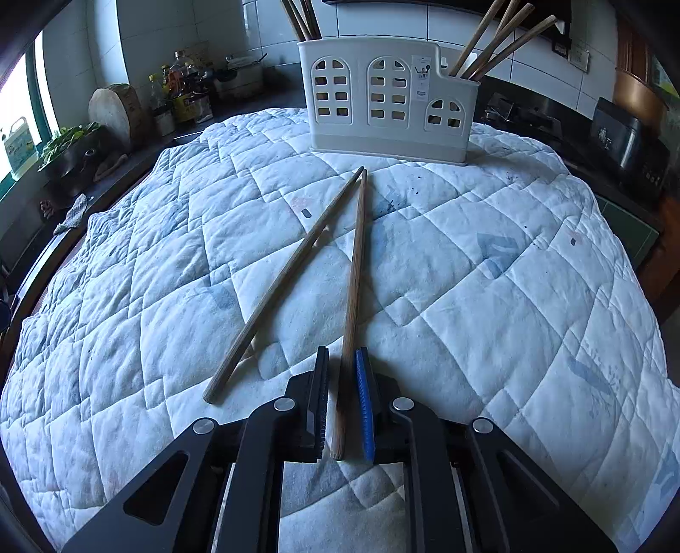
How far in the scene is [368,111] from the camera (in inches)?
9.14

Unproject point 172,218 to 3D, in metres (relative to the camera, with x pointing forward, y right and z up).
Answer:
(0.224, -0.172, 0.073)

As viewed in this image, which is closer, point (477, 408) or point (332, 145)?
point (477, 408)

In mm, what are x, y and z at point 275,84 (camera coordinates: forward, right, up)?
(802, -260, 838)

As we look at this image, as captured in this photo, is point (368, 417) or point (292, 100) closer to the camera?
point (368, 417)

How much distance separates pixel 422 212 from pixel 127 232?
0.315 metres

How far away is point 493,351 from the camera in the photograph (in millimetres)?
123

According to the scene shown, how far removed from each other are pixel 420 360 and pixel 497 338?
0.164 ft

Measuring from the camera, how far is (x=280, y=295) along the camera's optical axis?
6.04 inches

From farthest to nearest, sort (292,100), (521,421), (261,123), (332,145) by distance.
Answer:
(292,100), (261,123), (332,145), (521,421)

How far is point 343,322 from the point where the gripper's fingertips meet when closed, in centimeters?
2.2

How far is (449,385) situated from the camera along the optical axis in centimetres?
11.5

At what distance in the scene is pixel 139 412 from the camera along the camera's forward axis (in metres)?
0.107

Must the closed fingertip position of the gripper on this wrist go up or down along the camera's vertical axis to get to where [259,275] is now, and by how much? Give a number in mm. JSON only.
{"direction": "up", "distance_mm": 45}

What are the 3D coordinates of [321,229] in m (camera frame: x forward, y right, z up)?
(0.185, -0.013, 0.043)

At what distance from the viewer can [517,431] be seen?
0.094 metres

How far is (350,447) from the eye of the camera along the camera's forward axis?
10.1cm

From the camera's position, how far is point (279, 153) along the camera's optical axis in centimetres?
29.1

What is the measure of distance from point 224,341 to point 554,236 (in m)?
0.281

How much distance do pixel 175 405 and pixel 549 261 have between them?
0.909 ft

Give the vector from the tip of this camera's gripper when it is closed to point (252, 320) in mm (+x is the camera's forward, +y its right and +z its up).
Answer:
(9, -49, 20)

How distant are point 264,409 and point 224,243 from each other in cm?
15.2

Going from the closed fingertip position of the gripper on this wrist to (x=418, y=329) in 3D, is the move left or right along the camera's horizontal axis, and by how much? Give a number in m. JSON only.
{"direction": "right", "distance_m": 0.042}

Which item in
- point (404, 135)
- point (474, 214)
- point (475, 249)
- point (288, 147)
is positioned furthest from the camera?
point (288, 147)

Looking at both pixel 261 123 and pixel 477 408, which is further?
pixel 261 123

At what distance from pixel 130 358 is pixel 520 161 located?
0.486 meters

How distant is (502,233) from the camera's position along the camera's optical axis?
18.2 centimetres
